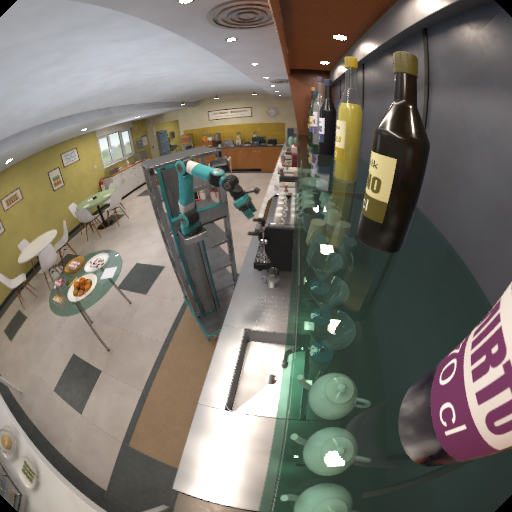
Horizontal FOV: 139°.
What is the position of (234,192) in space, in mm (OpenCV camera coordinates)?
(-102, -300, 963)

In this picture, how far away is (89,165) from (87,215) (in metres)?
2.449

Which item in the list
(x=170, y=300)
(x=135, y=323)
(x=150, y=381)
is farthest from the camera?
(x=170, y=300)

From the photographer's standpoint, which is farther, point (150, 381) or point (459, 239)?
point (150, 381)

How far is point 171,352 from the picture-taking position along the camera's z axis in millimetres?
1874

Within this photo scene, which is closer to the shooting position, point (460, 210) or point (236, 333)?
point (460, 210)

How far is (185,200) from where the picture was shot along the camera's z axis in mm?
1166

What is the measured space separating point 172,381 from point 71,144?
20.585 ft

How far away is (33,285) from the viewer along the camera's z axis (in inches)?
103.39

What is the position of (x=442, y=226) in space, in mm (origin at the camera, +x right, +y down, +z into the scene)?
(343, -54, 279)

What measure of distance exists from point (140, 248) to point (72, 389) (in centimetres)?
259.8

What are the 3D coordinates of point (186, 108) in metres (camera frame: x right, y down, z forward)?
(-2.497, -5.300, 6.006)

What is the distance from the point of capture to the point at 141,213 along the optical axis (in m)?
4.614

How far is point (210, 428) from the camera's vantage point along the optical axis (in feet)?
2.116

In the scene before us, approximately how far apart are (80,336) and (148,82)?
153.18 inches

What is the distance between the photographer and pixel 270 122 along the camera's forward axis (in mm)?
6038

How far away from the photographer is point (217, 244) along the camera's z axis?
173.6cm

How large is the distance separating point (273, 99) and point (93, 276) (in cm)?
689.3

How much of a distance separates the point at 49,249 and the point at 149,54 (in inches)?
124.32

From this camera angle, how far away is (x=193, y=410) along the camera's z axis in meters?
1.414

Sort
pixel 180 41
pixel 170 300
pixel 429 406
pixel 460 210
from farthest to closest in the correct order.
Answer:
pixel 170 300, pixel 180 41, pixel 460 210, pixel 429 406

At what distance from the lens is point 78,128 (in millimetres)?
2625

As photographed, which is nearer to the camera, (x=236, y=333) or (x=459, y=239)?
(x=459, y=239)
